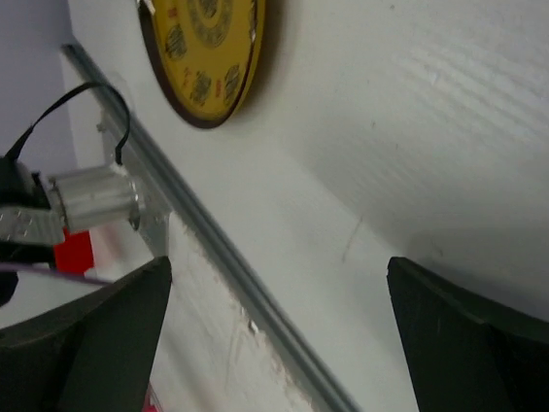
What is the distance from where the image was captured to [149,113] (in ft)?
1.187

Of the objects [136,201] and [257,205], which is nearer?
[257,205]

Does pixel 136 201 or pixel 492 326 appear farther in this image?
pixel 136 201

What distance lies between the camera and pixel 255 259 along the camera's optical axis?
0.264 m

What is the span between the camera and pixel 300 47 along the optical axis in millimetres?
175

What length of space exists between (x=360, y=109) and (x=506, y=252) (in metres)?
0.076

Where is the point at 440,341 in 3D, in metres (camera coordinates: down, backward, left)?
(0.036, -0.099, -0.044)

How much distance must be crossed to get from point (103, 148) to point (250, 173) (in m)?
0.336

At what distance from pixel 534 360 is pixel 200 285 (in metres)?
0.317

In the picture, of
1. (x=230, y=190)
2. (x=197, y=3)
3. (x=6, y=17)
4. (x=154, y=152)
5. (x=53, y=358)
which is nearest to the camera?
(x=53, y=358)

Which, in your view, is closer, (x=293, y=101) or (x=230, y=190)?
(x=293, y=101)

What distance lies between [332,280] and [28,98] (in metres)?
0.608

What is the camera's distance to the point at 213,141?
27.0 centimetres

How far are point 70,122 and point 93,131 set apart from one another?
0.162 metres

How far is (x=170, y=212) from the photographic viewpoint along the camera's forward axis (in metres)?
0.359

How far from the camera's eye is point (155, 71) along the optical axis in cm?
27.7

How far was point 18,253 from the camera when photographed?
0.372 m

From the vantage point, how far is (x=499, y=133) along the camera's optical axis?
0.114 meters

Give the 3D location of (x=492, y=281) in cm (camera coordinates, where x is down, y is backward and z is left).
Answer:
(2.6, -12.8, -7.4)

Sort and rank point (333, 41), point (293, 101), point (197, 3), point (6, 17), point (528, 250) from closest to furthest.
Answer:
point (528, 250)
point (333, 41)
point (293, 101)
point (197, 3)
point (6, 17)

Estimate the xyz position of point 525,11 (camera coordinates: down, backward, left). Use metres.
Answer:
(-0.053, -0.101, -0.068)

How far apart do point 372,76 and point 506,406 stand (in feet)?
0.383

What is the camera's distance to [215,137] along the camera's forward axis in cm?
26.6
